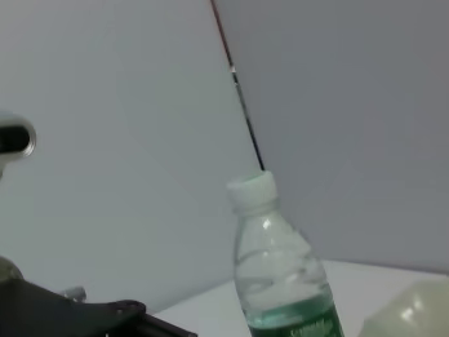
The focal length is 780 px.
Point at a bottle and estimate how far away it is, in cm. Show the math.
Position in the image: (284, 289)
Endpoints: (246, 319), (330, 293)
Size in the image = √((330 − 246)² + (319 − 293)²) = 88 px
True size ≈ 5.8 cm
Depth = focal length × true size ÷ size in the image = 780 × 5.8 ÷ 88 = 51.4 cm
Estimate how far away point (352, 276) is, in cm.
83.5
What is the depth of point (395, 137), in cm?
75.4
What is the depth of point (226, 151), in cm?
96.8
